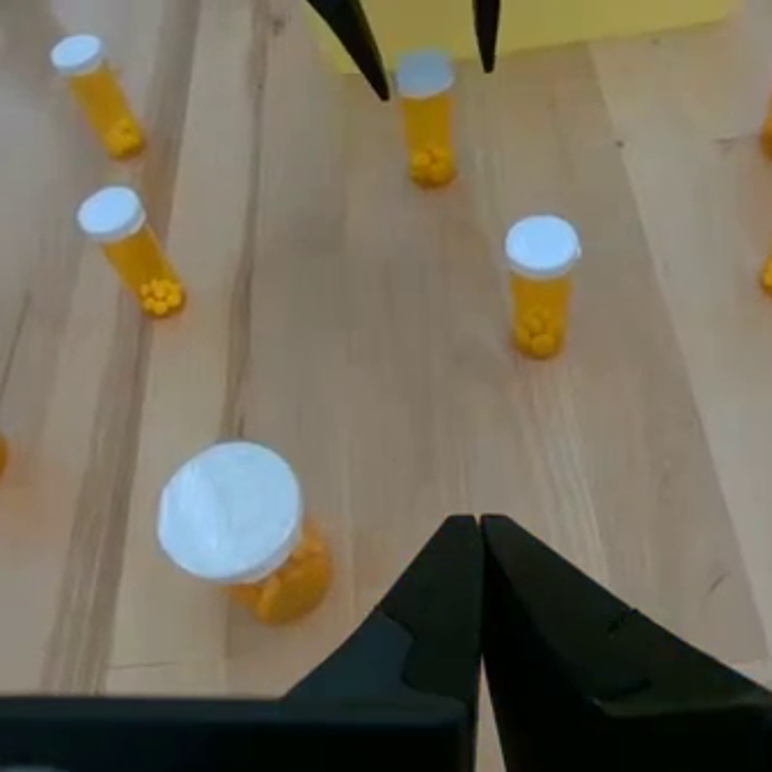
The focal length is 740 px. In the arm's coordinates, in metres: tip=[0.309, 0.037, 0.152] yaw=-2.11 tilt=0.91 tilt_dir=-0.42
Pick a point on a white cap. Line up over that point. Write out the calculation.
White cap: at (232, 493)
Going straight down, the gripper lands at: (511, 718)
Gap right in the image ≈ -0.079 m
Gap up in the image ≈ 0.056 m
Image right, in the arm's axes = (cos(yaw), sin(yaw)) = (cos(-2.11), sin(-2.11)) = (-0.513, -0.858)
Image up, in the arm's axes = (-sin(yaw), cos(yaw)) = (0.858, -0.513)
Move = gap right * image right + gap up * image up = -0.079 * (-0.513, -0.858) + 0.056 * (0.858, -0.513) = (0.089, 0.039) m
Goal = tip + move = (0.309, 0.037) + (0.089, 0.039) = (0.398, 0.076) m
Length of the move = sqrt(0.089^2 + 0.039^2) = 0.097 m
Lined up to begin with (within 0.02 m)? 0.097 >= 0.02, so no
